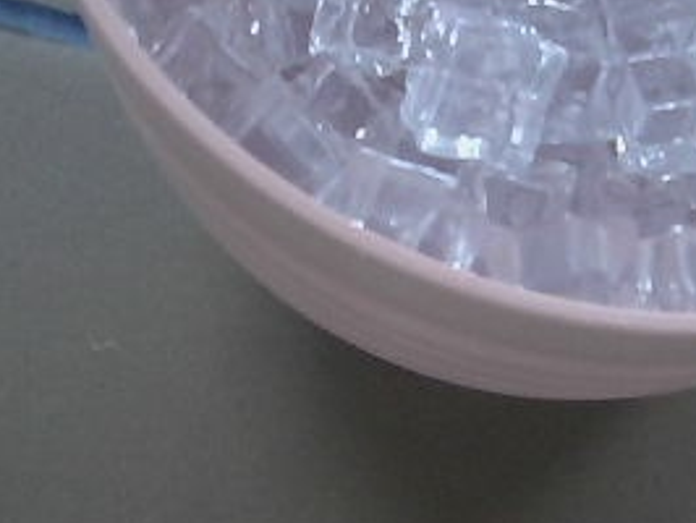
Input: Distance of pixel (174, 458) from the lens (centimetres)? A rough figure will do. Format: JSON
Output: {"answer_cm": 26}
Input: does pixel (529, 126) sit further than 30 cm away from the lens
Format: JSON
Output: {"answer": false}
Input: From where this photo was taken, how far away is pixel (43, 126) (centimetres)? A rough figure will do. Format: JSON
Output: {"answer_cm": 30}
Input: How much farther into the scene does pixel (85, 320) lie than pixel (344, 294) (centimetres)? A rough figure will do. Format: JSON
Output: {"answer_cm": 8}
